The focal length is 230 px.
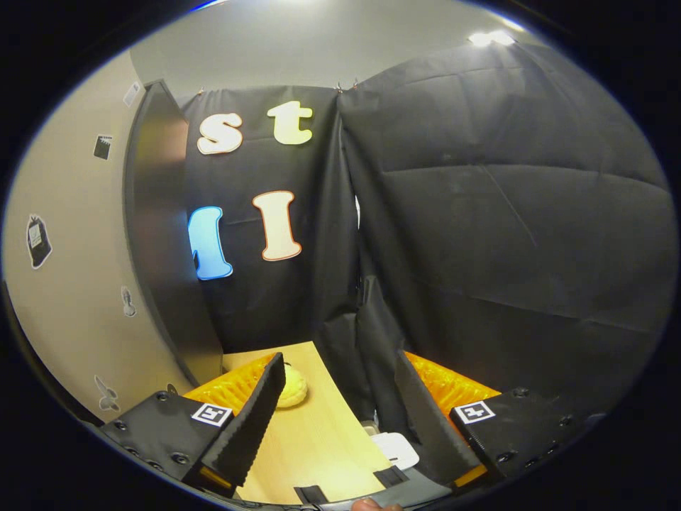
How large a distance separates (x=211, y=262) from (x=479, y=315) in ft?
2.905

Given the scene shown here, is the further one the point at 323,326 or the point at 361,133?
the point at 323,326

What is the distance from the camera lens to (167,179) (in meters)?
0.352

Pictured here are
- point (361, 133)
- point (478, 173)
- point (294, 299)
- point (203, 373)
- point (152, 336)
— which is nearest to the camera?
point (152, 336)

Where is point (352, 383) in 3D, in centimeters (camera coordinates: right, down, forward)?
(6.3, 71.4, 95.4)

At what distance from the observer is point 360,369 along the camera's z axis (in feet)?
3.066

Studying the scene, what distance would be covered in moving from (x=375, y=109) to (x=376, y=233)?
0.552 meters

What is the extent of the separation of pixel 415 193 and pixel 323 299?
62.8cm

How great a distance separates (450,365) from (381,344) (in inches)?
12.12

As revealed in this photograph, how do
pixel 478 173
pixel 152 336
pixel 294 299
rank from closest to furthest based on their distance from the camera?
pixel 152 336, pixel 478 173, pixel 294 299

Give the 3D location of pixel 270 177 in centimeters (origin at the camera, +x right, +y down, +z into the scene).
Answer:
(-28.0, -35.6, 83.7)

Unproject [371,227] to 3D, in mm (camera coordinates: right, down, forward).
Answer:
(113, -116, 818)

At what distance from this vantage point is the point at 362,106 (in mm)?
745

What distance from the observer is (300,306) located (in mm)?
960

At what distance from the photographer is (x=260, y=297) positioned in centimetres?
87.4

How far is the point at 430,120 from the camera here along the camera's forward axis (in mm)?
525

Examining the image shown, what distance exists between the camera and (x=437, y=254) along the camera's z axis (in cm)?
59.9

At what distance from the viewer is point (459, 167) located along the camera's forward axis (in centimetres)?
49.8

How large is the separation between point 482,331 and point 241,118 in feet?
4.002

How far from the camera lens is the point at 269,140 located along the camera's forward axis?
80.7cm

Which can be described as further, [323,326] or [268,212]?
[323,326]

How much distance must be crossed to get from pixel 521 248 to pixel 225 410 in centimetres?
57.9

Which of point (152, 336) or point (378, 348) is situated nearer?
point (152, 336)
